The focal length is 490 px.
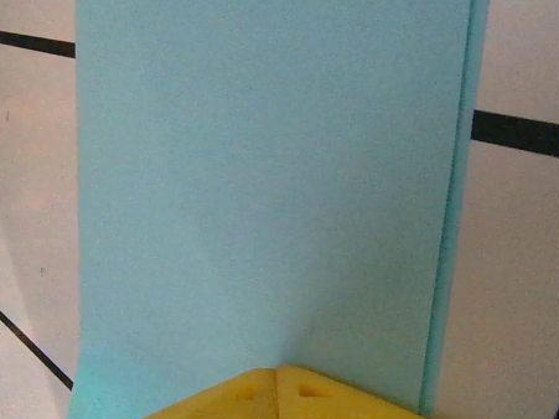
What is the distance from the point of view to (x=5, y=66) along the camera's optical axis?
0.13 metres

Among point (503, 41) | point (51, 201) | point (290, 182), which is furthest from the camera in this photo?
point (51, 201)

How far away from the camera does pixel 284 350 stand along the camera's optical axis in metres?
0.08

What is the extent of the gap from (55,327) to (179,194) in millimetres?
71

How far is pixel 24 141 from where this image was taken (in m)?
0.13

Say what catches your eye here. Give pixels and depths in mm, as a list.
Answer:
- light-blue sheet [268, 159]: 80 mm

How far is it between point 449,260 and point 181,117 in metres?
0.06

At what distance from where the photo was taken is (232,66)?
0.268 feet

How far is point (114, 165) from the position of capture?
10.7 centimetres

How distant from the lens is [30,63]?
0.408 ft

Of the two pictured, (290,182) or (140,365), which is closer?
(290,182)

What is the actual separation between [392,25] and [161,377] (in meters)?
0.08

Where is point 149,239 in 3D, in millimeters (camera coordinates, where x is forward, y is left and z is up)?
(103, 27, -6)

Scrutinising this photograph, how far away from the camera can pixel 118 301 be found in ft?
0.37

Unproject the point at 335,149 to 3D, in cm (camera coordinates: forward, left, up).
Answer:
(7.1, -0.8, 0.9)

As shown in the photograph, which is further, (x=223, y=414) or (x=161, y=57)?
(x=161, y=57)

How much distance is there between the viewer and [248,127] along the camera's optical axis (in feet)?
0.27

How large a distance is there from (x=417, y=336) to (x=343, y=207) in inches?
0.80
